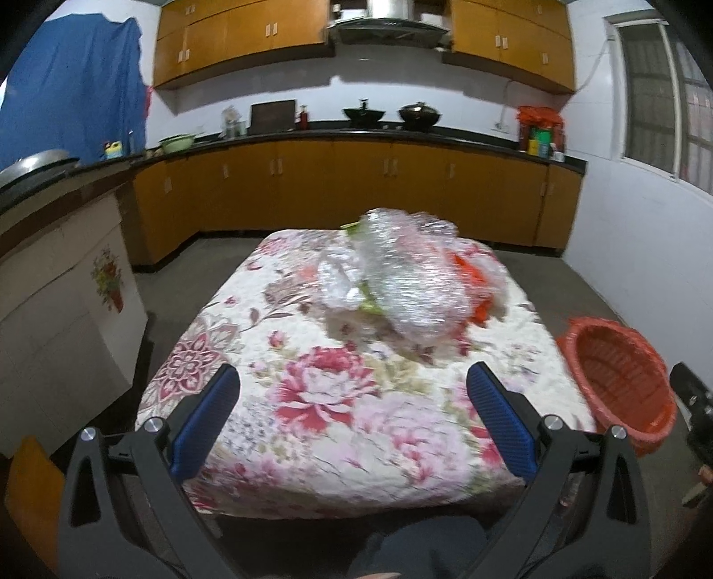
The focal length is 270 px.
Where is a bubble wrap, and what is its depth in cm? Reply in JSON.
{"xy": [417, 286], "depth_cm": 32.5}
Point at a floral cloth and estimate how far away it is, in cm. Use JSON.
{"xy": [347, 421], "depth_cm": 24.7}
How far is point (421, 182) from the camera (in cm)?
165.9
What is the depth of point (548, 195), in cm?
156.3
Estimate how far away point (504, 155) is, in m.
1.480
